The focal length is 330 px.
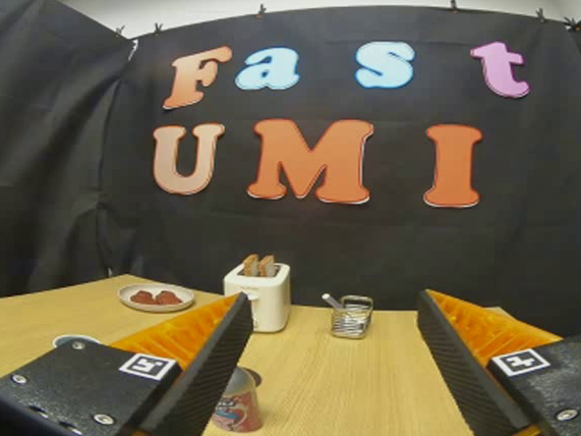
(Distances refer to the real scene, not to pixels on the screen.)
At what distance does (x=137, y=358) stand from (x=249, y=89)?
1.07 meters

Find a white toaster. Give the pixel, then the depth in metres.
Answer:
(265,297), 0.751 metres

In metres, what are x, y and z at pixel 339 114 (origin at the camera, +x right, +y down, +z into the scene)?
(0.143, -0.351, 0.923)

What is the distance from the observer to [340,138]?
3.033ft

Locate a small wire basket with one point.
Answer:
(352, 317)

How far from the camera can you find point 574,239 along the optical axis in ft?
2.38

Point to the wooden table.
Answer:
(346,413)

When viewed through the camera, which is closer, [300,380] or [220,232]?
[300,380]

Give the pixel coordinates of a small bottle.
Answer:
[237, 404]

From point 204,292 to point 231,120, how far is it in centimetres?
66.4

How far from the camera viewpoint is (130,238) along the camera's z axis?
46.20 inches

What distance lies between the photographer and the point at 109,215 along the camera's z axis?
1165 mm

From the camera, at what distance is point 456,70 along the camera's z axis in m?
0.81

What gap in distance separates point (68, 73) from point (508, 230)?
65.63 inches

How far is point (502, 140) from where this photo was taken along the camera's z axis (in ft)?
2.59

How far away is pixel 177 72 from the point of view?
1.10 meters

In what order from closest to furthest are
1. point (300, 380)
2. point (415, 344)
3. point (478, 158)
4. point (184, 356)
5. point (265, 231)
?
1. point (184, 356)
2. point (300, 380)
3. point (415, 344)
4. point (478, 158)
5. point (265, 231)

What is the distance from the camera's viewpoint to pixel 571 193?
2.379ft

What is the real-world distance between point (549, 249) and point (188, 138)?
49.73 inches

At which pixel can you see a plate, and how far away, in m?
(155, 297), 0.940 m

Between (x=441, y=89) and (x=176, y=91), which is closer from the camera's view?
(x=441, y=89)

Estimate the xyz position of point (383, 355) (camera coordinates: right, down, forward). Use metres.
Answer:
(0.188, 0.348, 0.632)
